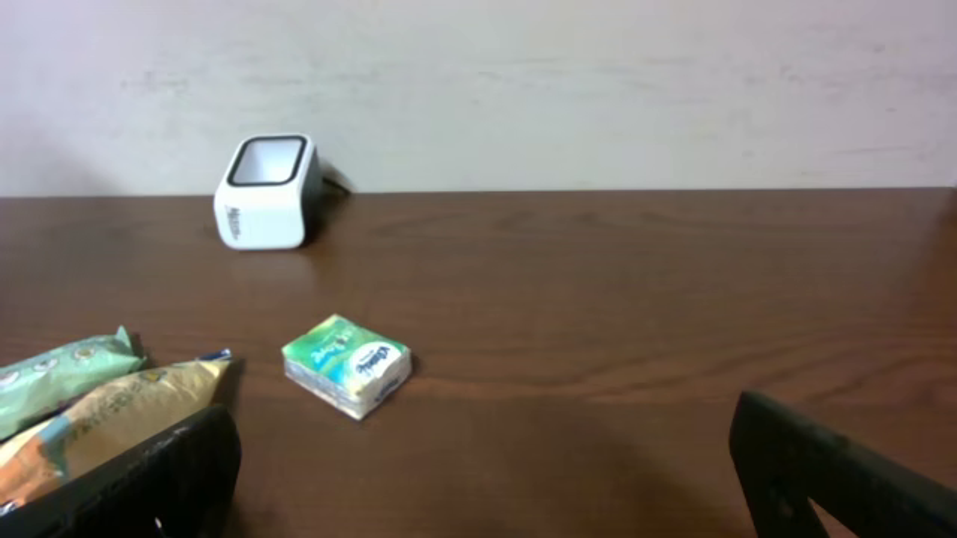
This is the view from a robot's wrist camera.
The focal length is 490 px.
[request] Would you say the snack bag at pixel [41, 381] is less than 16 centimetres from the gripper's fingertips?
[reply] No
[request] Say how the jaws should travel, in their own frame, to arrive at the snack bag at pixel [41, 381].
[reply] Left: 26.6 centimetres, down: 11.5 centimetres and forward: 16.4 centimetres
